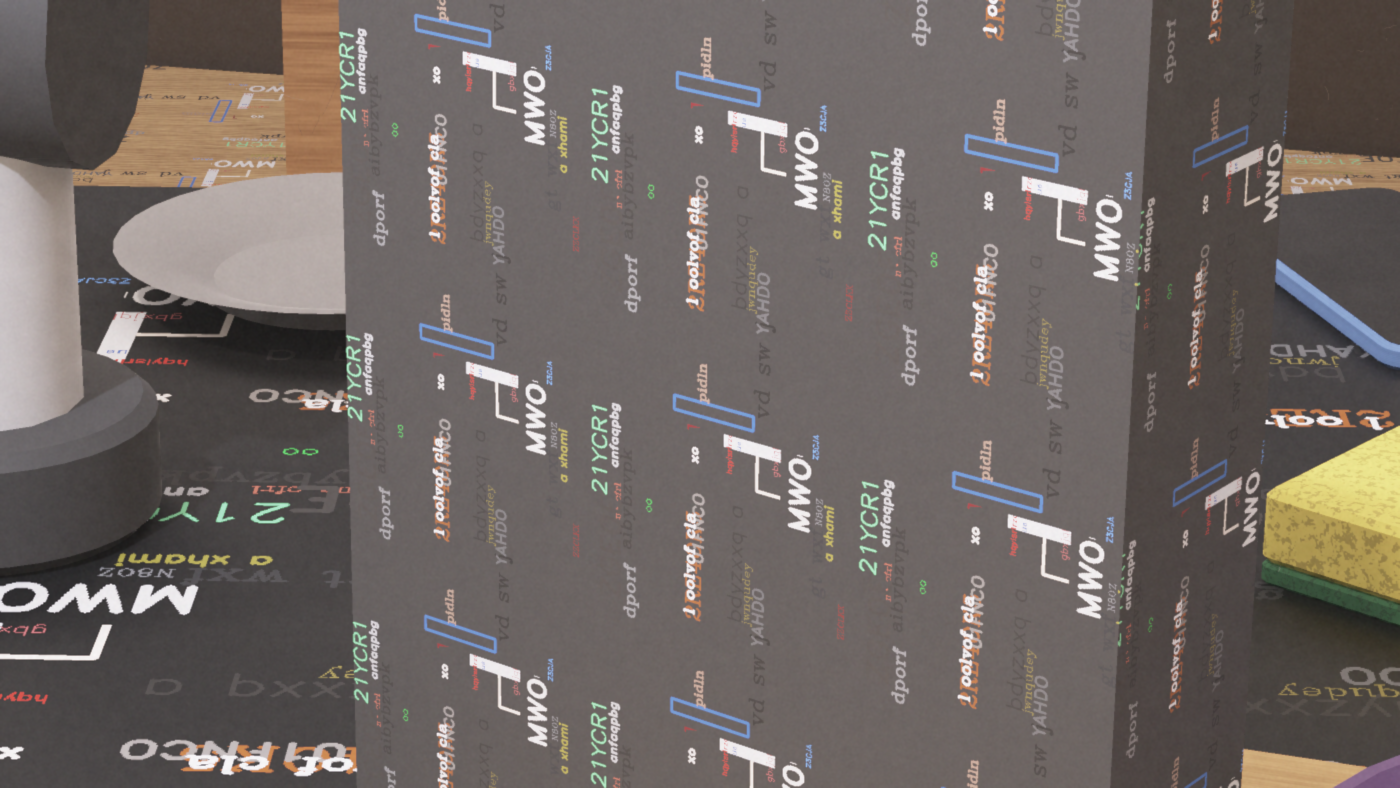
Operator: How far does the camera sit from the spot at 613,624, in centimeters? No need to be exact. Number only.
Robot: 78
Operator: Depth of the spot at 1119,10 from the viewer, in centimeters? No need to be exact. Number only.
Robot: 67
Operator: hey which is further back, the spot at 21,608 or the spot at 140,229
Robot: spot at 140,229
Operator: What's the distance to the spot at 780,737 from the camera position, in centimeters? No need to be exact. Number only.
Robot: 76
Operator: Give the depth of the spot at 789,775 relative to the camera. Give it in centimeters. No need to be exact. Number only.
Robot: 77
